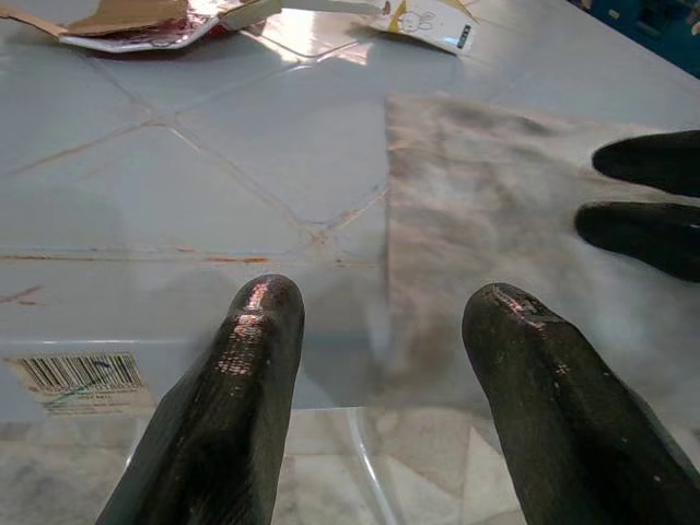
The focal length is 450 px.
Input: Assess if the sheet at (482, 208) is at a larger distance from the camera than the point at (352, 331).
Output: Yes.
